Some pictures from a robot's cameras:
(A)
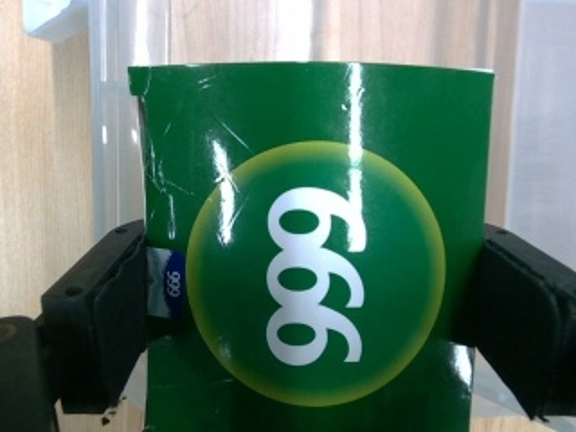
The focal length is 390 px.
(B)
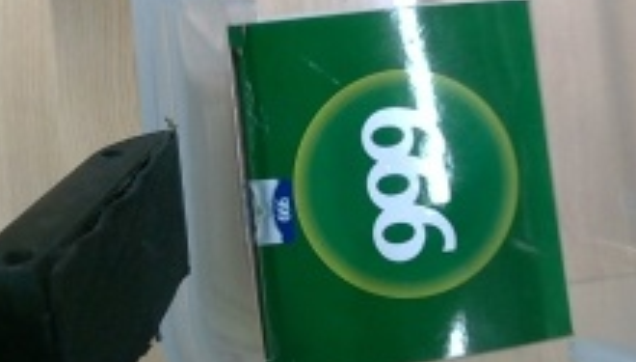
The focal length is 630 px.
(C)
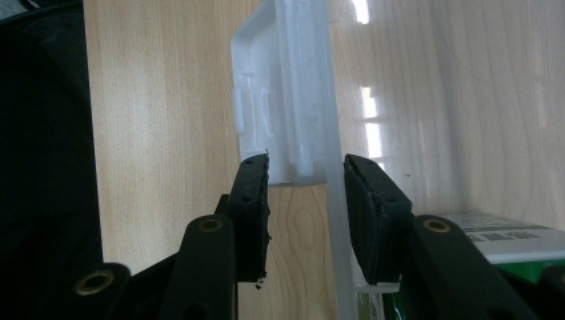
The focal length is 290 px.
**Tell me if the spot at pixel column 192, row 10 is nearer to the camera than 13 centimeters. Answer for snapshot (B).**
no

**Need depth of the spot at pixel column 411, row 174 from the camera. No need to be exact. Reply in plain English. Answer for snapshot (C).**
I'd say 17 centimeters.

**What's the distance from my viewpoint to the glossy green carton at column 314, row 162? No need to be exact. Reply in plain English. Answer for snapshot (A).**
It's roughly 7 centimeters from the lens.

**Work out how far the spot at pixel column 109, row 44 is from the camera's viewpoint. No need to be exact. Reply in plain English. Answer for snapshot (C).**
Around 19 centimeters.

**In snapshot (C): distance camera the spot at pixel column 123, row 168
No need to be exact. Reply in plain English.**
Looks like 18 centimeters.

